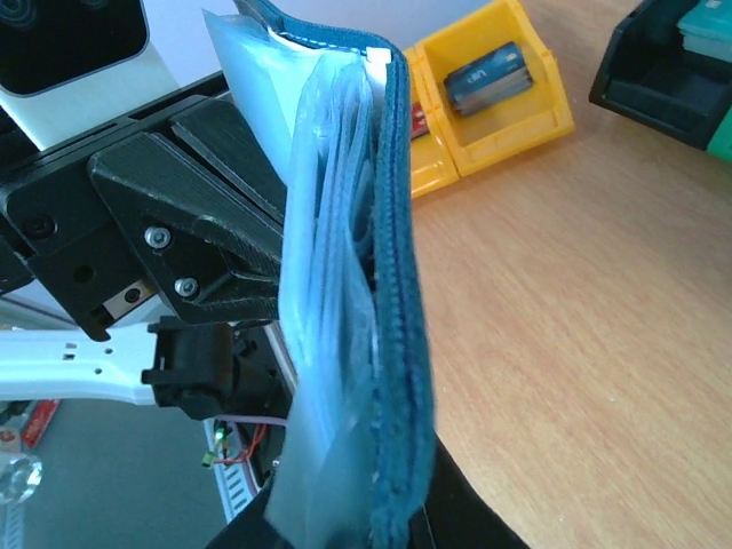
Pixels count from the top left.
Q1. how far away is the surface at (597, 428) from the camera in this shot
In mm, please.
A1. It's about 342 millimetres away.

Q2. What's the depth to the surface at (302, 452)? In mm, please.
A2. The depth is 65 millimetres.

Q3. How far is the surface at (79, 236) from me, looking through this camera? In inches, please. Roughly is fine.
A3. 5 inches.

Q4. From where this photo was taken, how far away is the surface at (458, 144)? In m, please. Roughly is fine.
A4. About 0.46 metres from the camera.

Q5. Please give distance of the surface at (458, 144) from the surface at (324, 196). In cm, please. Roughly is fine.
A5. Just about 41 centimetres.

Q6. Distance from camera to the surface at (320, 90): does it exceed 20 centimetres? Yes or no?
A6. No.

